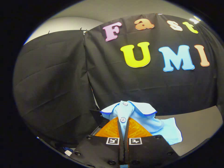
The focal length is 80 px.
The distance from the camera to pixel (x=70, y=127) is 686 mm.
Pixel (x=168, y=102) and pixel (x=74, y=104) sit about 1084 mm from each other.
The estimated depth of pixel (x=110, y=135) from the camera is 76 mm.
